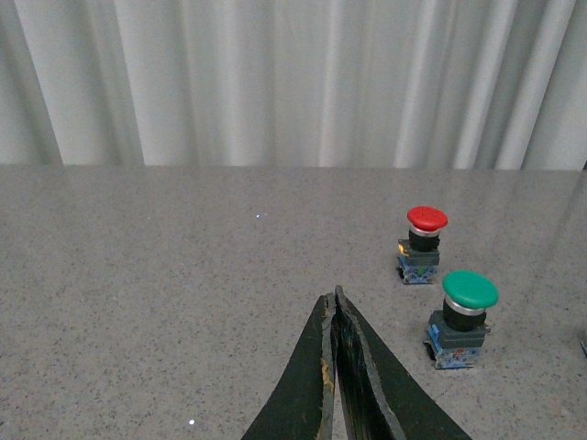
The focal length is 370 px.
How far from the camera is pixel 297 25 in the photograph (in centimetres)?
56.7

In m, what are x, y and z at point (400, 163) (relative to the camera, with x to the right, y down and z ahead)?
(0.194, -0.112, 0.661)

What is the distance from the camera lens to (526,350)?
30.7 cm

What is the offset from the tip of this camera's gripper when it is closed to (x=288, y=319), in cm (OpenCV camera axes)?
(-1.5, 6.8, 23.4)

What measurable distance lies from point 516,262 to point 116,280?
44.4 cm

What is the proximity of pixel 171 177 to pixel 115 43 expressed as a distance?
228mm

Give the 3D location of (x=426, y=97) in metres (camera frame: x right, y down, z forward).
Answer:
(0.221, -0.213, 0.607)

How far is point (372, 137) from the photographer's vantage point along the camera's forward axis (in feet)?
2.13

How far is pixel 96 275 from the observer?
15.28 inches

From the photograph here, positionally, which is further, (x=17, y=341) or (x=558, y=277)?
(x=558, y=277)

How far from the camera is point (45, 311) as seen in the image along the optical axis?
341 mm

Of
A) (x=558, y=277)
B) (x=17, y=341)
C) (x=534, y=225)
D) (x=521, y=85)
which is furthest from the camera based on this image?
(x=521, y=85)

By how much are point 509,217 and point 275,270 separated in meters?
0.35

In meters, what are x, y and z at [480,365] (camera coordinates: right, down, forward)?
(0.151, 0.113, 0.294)

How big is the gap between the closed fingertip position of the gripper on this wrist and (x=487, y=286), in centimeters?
21.0

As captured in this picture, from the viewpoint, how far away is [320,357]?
7.3cm

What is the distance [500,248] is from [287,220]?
0.27 meters

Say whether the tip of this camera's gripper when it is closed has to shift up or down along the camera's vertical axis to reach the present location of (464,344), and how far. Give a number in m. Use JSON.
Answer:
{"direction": "down", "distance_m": 0.072}

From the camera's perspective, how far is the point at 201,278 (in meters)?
0.39

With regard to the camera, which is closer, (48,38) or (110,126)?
(48,38)

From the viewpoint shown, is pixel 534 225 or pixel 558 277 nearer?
pixel 558 277

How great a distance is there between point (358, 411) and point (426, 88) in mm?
624

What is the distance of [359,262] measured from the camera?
16.29 inches

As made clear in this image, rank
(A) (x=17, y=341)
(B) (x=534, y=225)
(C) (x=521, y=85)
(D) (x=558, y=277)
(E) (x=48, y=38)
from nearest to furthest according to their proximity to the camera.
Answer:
(A) (x=17, y=341)
(D) (x=558, y=277)
(B) (x=534, y=225)
(E) (x=48, y=38)
(C) (x=521, y=85)

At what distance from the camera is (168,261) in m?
0.41

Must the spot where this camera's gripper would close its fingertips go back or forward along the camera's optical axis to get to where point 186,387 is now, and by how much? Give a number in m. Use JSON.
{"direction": "forward", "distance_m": 0.172}

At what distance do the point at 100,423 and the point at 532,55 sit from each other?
0.74 m
